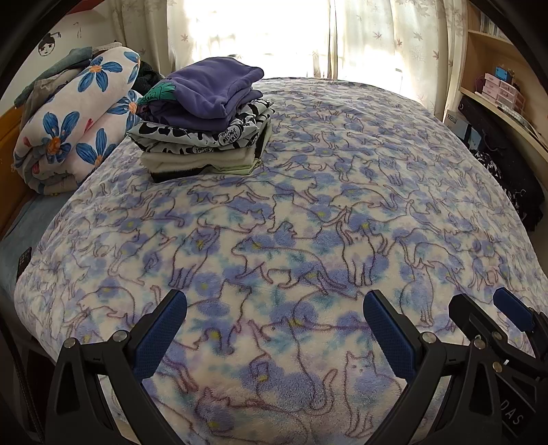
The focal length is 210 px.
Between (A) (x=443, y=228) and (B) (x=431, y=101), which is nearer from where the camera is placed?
(A) (x=443, y=228)

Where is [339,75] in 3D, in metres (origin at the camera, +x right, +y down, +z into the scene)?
(0.431, -1.014, 1.036)

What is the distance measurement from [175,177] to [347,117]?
592mm

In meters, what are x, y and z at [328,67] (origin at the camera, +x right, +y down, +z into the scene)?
(0.353, -1.042, 1.003)

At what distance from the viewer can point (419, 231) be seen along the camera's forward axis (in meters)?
0.295

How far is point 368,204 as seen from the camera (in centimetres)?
34.4

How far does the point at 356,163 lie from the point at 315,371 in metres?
0.411

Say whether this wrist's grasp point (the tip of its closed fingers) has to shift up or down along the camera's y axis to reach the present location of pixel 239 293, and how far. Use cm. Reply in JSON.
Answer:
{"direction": "down", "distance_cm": 4.1}

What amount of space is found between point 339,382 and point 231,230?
0.259m

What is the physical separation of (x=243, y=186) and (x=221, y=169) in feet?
0.268

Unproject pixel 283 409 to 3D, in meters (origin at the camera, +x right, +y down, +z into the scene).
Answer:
(0.011, 0.179, 0.159)

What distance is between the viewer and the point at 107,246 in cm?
34.0

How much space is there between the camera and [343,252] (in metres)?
0.282

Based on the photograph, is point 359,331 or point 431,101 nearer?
point 359,331

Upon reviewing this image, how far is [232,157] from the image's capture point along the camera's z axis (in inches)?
16.02

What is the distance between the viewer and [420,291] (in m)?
0.229

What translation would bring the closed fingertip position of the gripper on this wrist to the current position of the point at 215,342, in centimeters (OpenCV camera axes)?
(-6.4, 9.1, 8.1)

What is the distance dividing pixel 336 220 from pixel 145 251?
12.82 inches

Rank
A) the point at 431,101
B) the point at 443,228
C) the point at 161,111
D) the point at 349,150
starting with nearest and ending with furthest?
the point at 443,228 < the point at 161,111 < the point at 349,150 < the point at 431,101

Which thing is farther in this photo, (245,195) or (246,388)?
(245,195)

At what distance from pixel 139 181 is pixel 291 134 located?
0.427 meters

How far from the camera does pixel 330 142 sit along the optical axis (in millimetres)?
500

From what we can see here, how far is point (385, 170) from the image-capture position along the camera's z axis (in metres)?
0.410

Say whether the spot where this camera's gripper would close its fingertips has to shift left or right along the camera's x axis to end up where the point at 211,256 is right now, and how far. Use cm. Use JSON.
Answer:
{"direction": "left", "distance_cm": 8.8}

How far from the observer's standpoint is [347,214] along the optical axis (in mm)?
330

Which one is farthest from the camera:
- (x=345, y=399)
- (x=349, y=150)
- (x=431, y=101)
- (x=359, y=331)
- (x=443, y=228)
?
(x=431, y=101)

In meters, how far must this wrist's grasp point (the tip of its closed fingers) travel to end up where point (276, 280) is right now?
0.135
